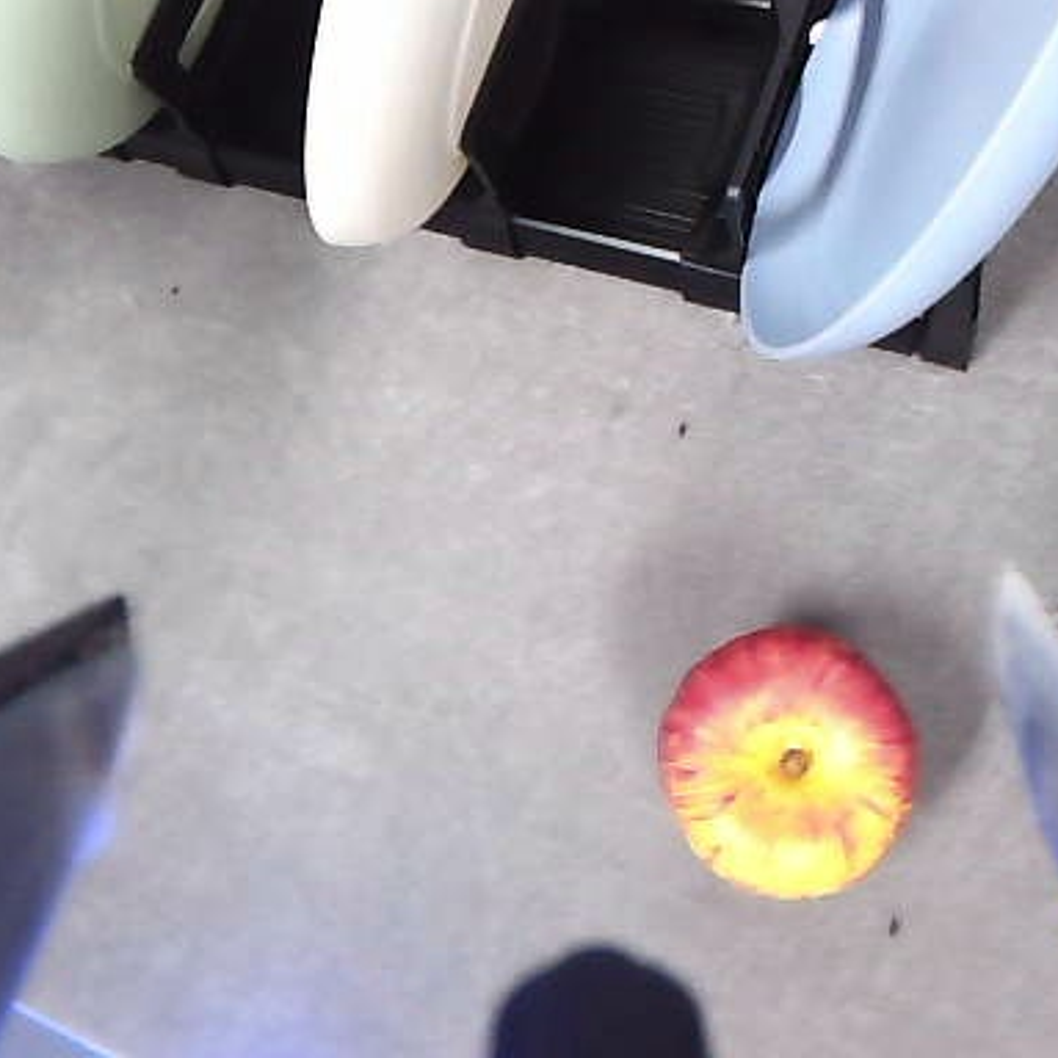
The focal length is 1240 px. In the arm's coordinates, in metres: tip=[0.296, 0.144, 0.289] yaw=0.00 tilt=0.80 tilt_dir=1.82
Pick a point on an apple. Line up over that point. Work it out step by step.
Apple: at (788, 738)
Where the gripper would land: (781, 816)
Offset right in the image ≈ 0.007 m
Offset up in the image ≈ 0.015 m
Image right, in the arm's axes = (cos(yaw), sin(yaw)) = (cos(0.00), sin(0.00)) = (1.000, 0.000)
Image up, in the arm's axes = (-sin(yaw), cos(yaw)) = (0.000, 1.000)
Move = offset right × image right + offset up × image up = 0.007 × (1.000, 0.000) + 0.015 × (0.000, 1.000) = (0.007, 0.015) m
Goal = tip + move = (0.296, 0.144) + (0.007, 0.015) = (0.303, 0.159) m
Distance to move = √(0.007² + 0.015²) = 0.017 m
Already lined up (within 0.02 m)? 0.017 < 0.02, so yes
